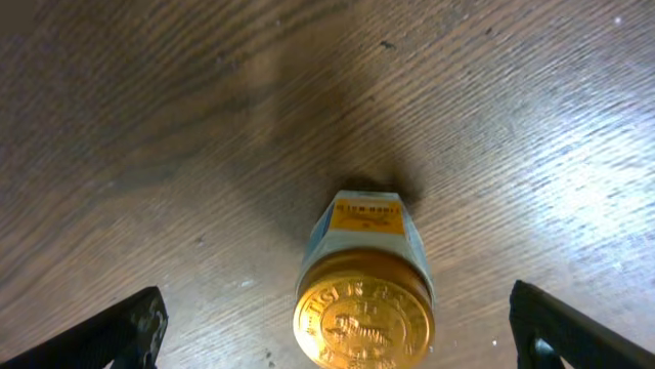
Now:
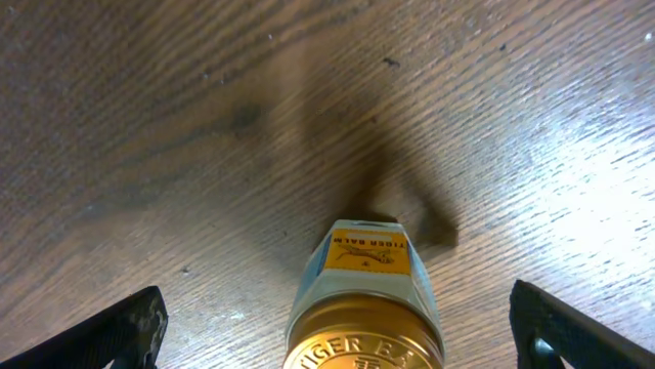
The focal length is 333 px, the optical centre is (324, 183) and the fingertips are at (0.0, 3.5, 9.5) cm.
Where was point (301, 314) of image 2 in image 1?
[307, 269]
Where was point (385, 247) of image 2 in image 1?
[382, 212]
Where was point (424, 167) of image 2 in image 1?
[418, 141]
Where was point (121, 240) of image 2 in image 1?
[140, 213]
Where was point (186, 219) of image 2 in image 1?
[201, 193]
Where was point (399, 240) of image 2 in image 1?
[395, 207]
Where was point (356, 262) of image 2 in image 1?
[357, 224]
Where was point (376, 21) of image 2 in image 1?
[374, 7]
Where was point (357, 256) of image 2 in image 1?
[358, 219]
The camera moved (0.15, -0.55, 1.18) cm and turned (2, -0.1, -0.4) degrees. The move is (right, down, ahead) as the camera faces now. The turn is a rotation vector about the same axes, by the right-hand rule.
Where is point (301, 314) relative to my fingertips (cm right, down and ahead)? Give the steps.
In image 1: (307, 269)
Lens distortion: small
With the camera's turn undone = (307, 269) rotated by (-2, 0.1, 0.4) degrees = (307, 281)
Shift in y = 281 - 314 = -33 px
Pixels from centre = 281 - 183 = 98 px
Depth = (focal length * move down - pixels from centre * move ahead) / shift = (333 * (-0.55) - 98 * 1.18) / (-33) = (-183.15 - 115.64) / (-33) = -298.79 / (-33) = 9.1 cm
Right of the camera = (x - centre x) * depth / focal length = (301 - 324) * 9.1 / 333 = -0.6 cm
Down from the camera = (y - centre y) * depth / focal length = (314 - 183) * 9.1 / 333 = 3.6 cm
From the fingertips = (right, down, depth) - fingertips = (-0.6, 3.6, 9.1) - (0.0, 3.5, 9.5) = (-0.6, 0.1, -0.4) cm
Between the fingers? yes
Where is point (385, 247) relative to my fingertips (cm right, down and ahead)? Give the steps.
In image 1: (382, 212)
Lens distortion: small
With the camera's turn undone = (382, 212) rotated by (-2, 0.1, 0.4) degrees = (383, 224)
Shift in y = 224 - 247 = -23 px
Pixels from centre = 224 - 183 = 41 px
Depth = (focal length * move down - pixels from centre * move ahead) / shift = (333 * (-0.55) - 41 * 1.18) / (-23) = (-183.15 - 48.38) / (-23) = -231.53 / (-23) = 10.1 cm
Right of the camera = (x - centre x) * depth / focal length = (385 - 324) * 10.1 / 333 = 1.9 cm
Down from the camera = (y - centre y) * depth / focal length = (247 - 183) * 10.1 / 333 = 1.9 cm
From the fingertips = (right, down, depth) - fingertips = (1.9, 1.9, 10.1) - (0.0, 3.5, 9.5) = (1.9, -1.6, 0.6) cm
Between the fingers? maybe
